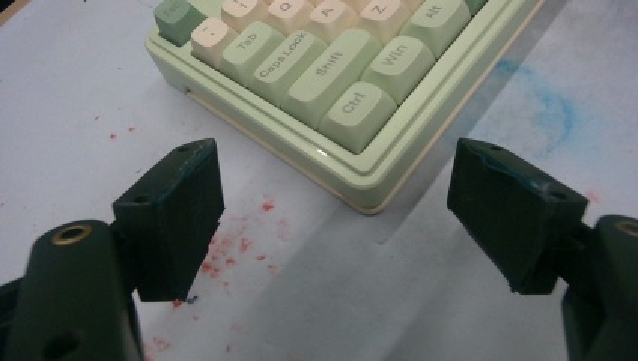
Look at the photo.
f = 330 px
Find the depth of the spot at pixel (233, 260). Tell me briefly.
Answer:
The spot at pixel (233, 260) lies at roughly 12.7 cm from the camera.
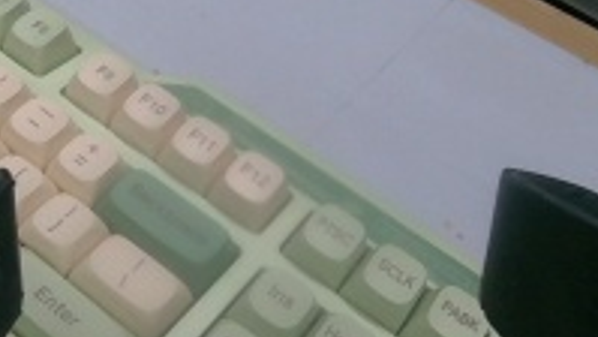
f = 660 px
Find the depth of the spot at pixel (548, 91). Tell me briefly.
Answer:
The spot at pixel (548, 91) lies at roughly 35.1 cm from the camera.
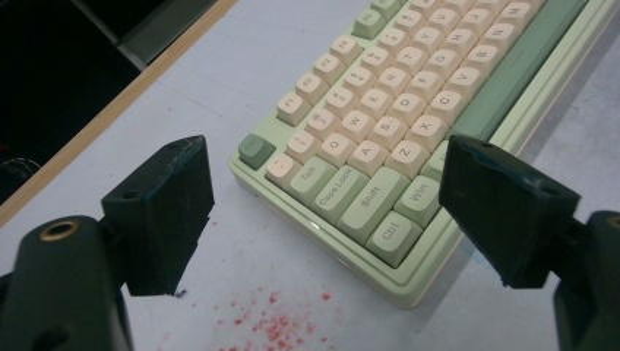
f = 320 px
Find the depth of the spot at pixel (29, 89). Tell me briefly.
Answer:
The spot at pixel (29, 89) lies at roughly 130.1 cm from the camera.
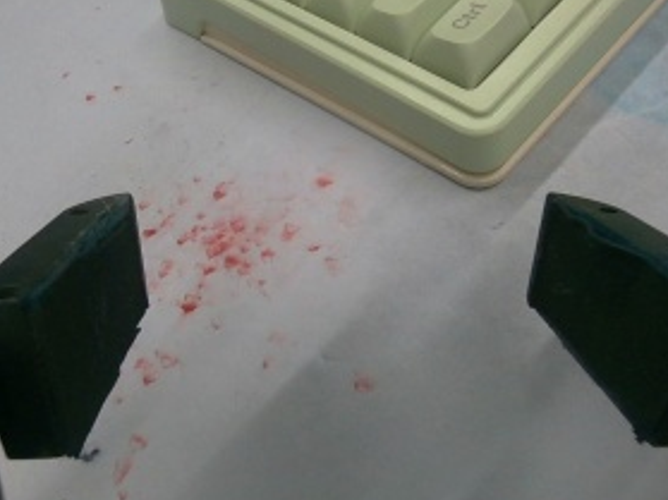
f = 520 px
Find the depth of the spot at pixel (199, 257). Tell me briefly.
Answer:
The spot at pixel (199, 257) lies at roughly 14.5 cm from the camera.
